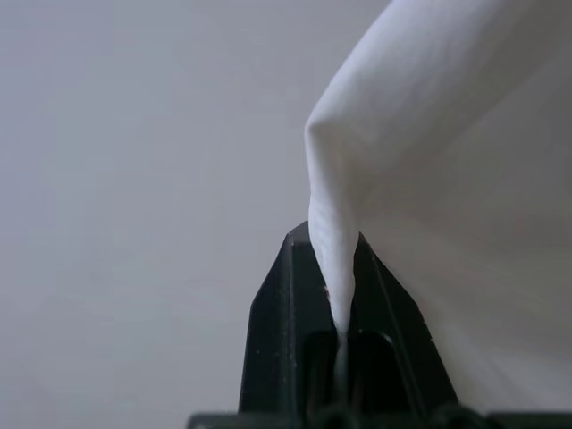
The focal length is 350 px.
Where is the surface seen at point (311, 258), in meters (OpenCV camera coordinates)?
(0.005, 0.009, 0.070)

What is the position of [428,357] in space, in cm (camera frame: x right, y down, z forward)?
(2.4, 2.4, 5.9)

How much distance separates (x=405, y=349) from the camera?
0.059 metres

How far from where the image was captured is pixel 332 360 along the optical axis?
0.062 metres

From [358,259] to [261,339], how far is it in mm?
24

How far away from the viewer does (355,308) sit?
63 millimetres

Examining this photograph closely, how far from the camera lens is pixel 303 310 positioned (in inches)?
2.41

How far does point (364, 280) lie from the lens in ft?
0.215

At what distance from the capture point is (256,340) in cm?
5.9

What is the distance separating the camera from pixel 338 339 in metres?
0.064

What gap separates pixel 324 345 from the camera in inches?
2.38

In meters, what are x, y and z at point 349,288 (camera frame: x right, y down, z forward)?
(0.012, 0.014, 0.065)

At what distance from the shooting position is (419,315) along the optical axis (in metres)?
0.063
